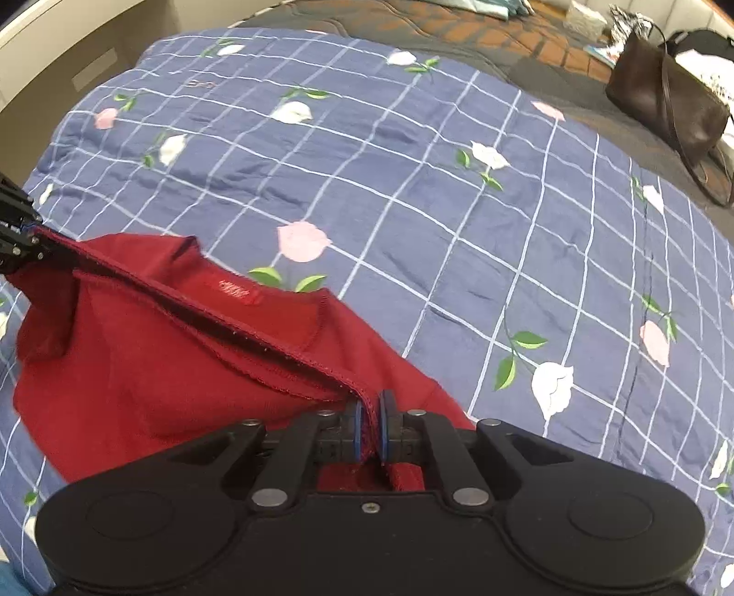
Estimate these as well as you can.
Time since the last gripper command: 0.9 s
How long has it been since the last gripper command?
It has been 0.9 s since the last gripper command.

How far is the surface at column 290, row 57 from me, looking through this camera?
41.5 cm

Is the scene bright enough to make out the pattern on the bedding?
Yes, the lighting is even and the pattern is easy to see.

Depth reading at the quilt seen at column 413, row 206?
31.4 cm

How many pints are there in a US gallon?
8 pints

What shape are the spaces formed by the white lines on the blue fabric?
They are roughly square or diamond-like, as the lines cross in a grid.

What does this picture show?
A robot's black gripper is holding part of a red garment over a blue floral bedspread, with another gripper holding the fabric at the left edge.

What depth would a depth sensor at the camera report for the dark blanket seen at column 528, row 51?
56.8 cm

